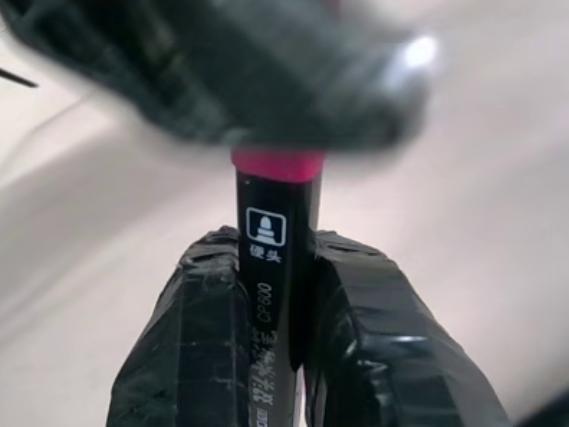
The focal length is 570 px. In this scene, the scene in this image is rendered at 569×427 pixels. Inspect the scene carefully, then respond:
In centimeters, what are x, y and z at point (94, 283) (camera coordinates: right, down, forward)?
(-8.3, 3.1, 24.0)

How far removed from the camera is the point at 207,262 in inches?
3.26

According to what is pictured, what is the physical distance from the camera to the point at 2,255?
10.89 inches

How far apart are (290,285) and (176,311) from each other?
0.016 m

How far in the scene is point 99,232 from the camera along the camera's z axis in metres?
0.259

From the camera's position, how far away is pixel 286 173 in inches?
2.71

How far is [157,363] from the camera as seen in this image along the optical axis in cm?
6.2

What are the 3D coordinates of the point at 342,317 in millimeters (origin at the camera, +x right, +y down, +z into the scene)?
(7, 13, 71)

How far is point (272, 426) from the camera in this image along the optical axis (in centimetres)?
8.9

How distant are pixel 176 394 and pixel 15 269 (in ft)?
0.788

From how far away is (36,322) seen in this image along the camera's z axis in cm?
23.8

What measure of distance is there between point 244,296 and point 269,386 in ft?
0.056

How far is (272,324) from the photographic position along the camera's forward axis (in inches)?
3.19

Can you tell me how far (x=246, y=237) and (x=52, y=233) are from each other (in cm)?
22.5

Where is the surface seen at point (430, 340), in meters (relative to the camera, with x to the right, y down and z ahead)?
(0.016, 0.014, 0.066)

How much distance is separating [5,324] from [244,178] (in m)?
0.218

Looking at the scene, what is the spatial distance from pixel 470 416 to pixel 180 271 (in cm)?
4.1

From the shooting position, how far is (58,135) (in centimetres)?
32.8
